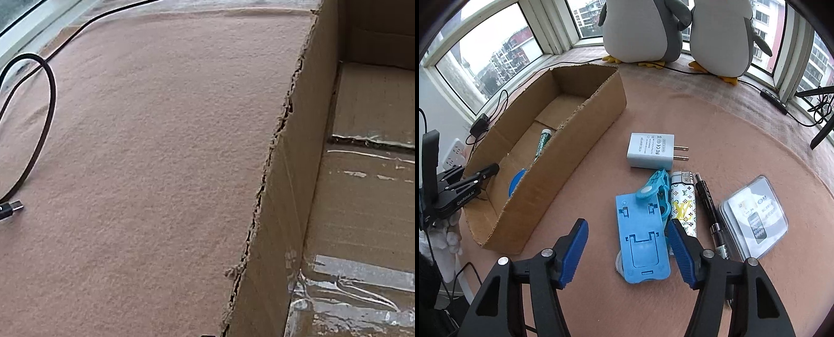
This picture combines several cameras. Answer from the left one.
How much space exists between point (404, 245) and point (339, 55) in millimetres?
128

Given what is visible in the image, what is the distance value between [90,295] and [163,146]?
0.093 meters

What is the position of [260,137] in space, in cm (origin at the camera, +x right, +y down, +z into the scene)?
(2.8, -1.7, 20.5)

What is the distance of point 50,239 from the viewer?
19.2cm

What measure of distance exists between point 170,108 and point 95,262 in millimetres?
111

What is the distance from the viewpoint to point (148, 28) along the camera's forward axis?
1.122 feet

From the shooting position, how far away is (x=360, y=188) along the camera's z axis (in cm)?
16.4

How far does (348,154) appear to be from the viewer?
0.178 meters

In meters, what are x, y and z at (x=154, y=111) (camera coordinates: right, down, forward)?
(-0.034, -0.037, 0.244)

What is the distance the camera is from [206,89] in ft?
0.812

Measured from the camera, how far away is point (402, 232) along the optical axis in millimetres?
143

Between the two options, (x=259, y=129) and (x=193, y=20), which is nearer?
(x=259, y=129)

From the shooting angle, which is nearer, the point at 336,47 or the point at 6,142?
the point at 336,47

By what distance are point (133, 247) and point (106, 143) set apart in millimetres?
84

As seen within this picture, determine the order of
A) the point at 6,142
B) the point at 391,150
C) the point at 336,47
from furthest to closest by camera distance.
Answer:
the point at 6,142, the point at 336,47, the point at 391,150

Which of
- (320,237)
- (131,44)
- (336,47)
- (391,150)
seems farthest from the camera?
(131,44)

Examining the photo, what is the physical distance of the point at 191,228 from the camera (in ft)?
0.570

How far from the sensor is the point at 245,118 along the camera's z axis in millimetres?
218

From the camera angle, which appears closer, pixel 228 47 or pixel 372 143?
pixel 372 143

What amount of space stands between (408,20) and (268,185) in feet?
0.571

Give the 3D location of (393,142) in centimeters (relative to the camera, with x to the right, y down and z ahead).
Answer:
(9.3, -1.6, 17.6)

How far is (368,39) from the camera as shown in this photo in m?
0.217
